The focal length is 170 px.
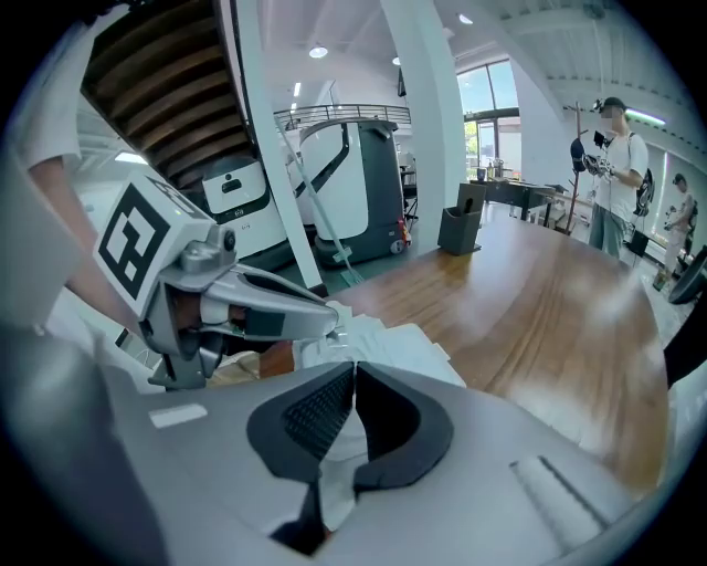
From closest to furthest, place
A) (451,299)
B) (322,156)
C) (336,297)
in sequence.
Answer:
(451,299), (336,297), (322,156)

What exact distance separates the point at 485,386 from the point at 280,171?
93.4 centimetres

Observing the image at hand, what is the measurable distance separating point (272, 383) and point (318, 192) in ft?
3.800

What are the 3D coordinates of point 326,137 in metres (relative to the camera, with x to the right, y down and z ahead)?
(-0.180, -0.885, 0.841)

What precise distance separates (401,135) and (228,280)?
6789mm

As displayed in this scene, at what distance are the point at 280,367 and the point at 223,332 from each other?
14.3cm

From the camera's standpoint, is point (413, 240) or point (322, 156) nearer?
point (322, 156)

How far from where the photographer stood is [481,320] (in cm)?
20.9

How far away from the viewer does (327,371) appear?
81 millimetres

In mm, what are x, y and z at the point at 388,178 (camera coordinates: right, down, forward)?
(230, -715, 1054)

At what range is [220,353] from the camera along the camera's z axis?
0.107 meters

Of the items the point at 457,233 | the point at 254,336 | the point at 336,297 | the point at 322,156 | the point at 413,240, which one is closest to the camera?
the point at 254,336

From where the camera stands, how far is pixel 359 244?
1227 mm

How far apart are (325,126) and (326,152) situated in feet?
0.543

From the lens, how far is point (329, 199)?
1.040 meters

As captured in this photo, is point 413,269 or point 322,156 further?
point 322,156

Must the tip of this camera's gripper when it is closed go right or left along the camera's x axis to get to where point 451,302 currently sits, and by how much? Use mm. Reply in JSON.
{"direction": "right", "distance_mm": 165}

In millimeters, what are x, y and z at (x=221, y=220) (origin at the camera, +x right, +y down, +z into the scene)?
(-1101, -491, 1111)

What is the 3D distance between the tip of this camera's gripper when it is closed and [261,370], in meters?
0.176

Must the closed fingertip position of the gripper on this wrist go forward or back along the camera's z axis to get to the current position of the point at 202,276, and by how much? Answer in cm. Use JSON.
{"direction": "back", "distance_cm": 2.5}

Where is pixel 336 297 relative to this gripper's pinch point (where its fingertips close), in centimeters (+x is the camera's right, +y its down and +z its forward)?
(-3.0, -1.9, 20.9)

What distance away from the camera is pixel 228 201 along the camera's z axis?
1076 mm

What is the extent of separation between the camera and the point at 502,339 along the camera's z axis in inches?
6.83

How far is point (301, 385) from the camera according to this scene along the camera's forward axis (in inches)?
2.67

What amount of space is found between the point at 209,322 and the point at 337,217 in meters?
1.119

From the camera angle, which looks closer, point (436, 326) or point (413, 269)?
point (436, 326)

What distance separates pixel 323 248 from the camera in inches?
49.03
